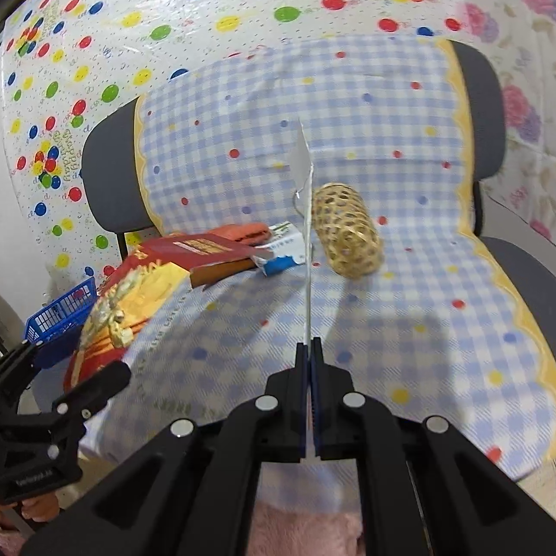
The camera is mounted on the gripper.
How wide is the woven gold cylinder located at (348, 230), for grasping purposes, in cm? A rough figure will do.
roughly 7cm
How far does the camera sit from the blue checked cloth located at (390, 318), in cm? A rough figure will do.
The depth is 26cm.
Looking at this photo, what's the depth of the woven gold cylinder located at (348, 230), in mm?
287mm, roughly.
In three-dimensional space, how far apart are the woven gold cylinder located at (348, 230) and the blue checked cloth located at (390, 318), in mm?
About 105mm apart.
